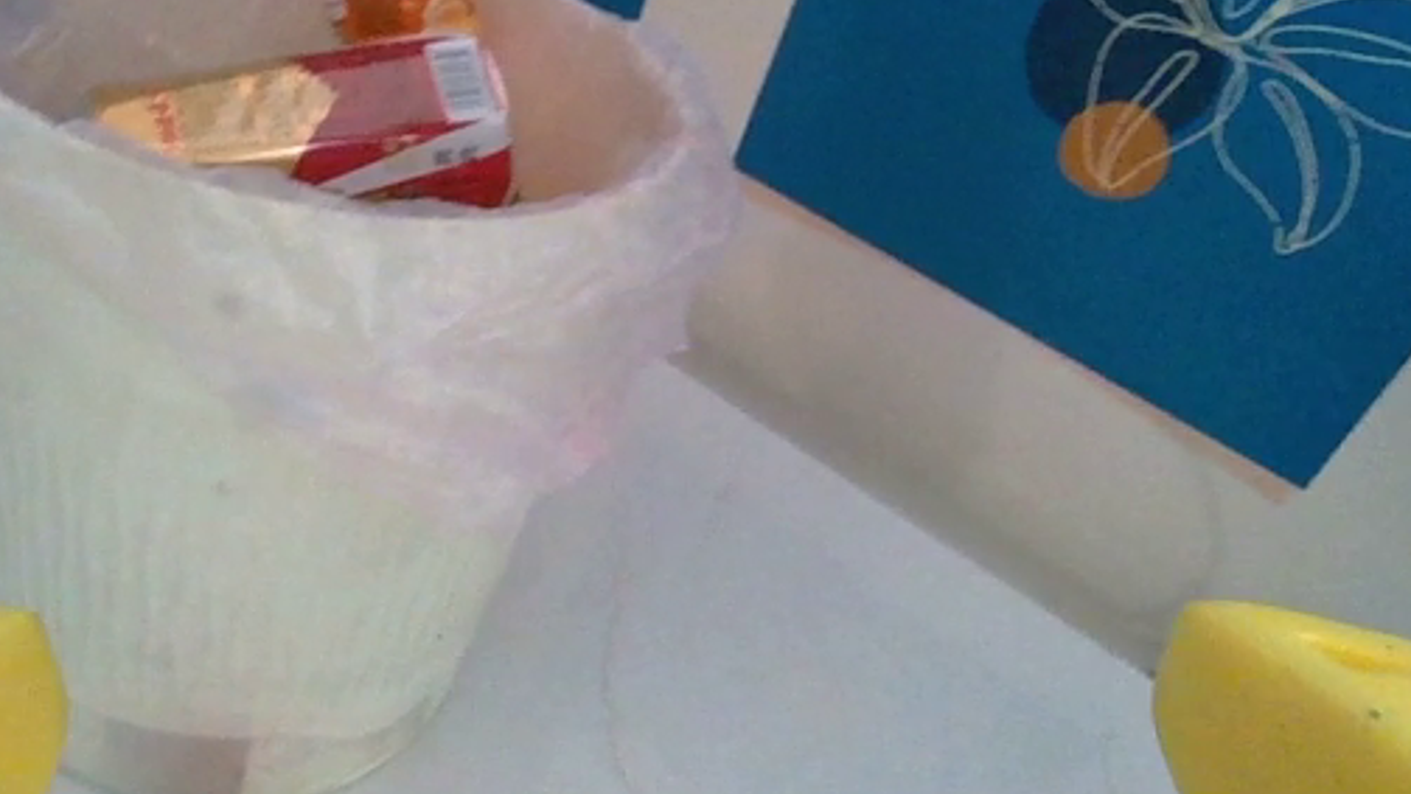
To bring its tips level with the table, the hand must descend 369 millimeters.
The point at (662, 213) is 295 millimeters above the table.
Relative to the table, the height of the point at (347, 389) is 254 millimeters.
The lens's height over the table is 443 millimeters.
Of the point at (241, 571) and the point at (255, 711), the point at (241, 571) is higher.
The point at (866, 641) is 0 millimeters above the table.
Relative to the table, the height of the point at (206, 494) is 192 millimeters.
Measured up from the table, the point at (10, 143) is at 290 millimeters.
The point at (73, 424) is 200 millimeters above the table.
